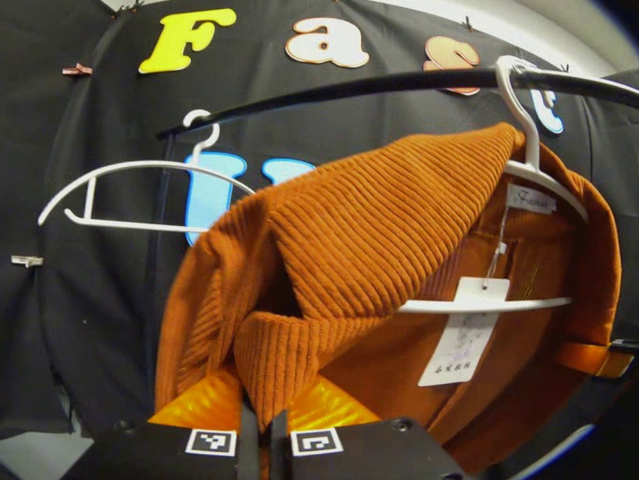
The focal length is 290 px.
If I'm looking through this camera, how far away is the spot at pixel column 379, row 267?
0.099 m
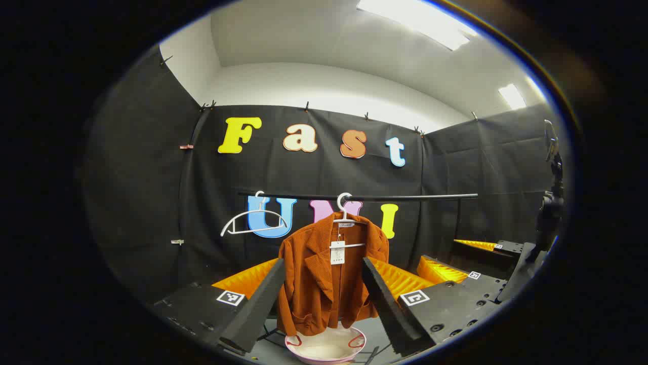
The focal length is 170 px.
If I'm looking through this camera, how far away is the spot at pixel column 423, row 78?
1.446 m
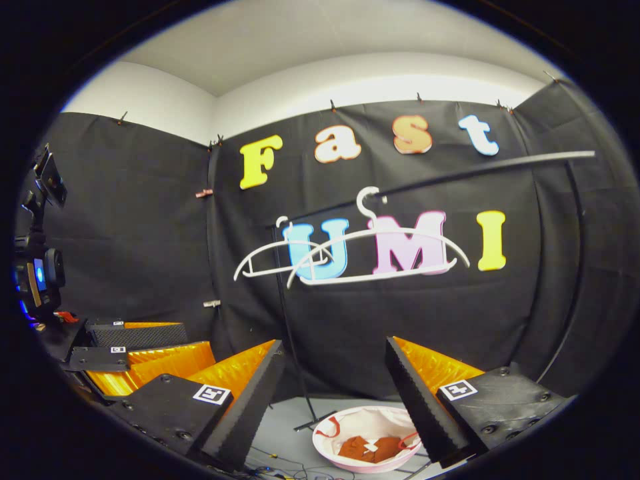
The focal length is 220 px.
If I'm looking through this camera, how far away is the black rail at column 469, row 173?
0.236 m
